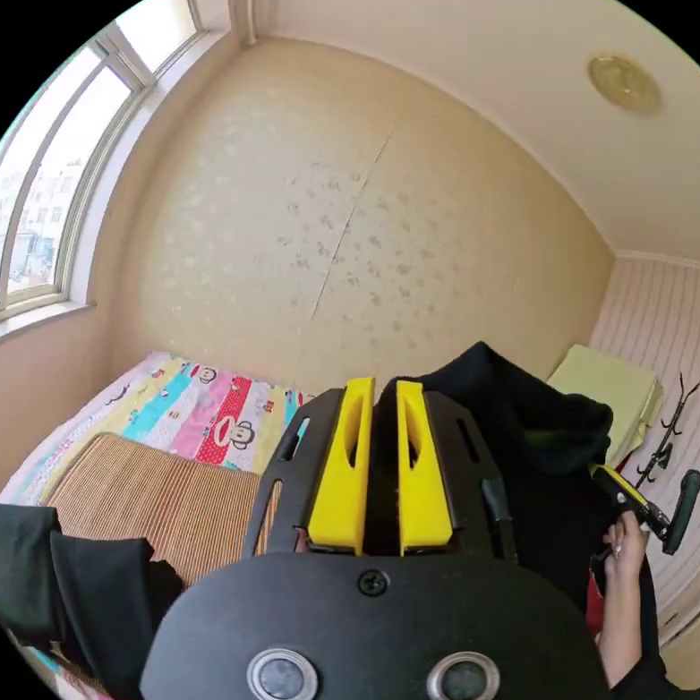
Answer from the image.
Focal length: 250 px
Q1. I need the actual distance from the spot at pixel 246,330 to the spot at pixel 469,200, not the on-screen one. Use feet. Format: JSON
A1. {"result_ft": 7.0}

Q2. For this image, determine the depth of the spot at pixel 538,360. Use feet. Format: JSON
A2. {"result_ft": 7.3}

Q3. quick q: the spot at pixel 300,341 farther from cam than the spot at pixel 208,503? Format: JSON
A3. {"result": true}

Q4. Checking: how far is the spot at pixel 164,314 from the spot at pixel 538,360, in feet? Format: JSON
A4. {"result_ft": 11.8}

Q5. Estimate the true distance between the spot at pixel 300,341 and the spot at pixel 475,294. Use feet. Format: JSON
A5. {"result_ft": 5.0}

